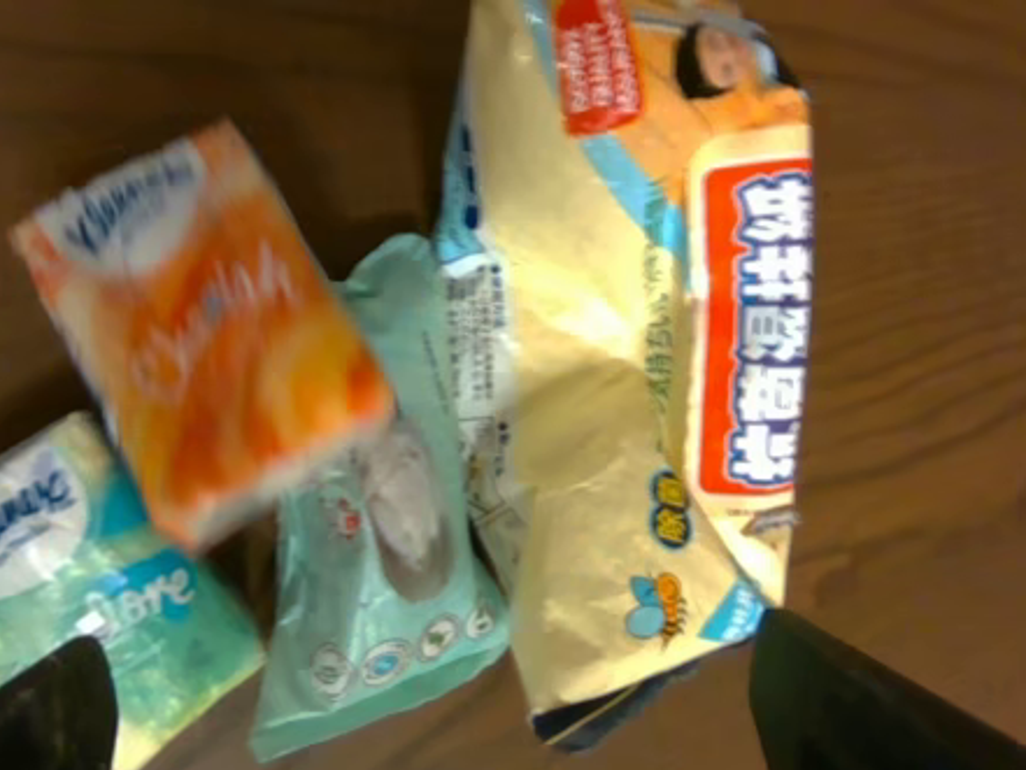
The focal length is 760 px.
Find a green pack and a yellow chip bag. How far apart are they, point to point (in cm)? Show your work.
Green pack: at (392, 624), depth: about 18.0 cm
Yellow chip bag: at (624, 233), depth: about 18.2 cm
Offset across the image: about 10.9 cm
Depth offset = 18.2 - 18.0 = 0.2 cm
Total distance = sqrt(offset across the image^2 + depth offset^2) = sqrt(10.9^2 + 0.2^2) = 10.9 cm
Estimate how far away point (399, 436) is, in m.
0.169
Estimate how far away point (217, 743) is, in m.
0.206
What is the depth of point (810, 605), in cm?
29.1
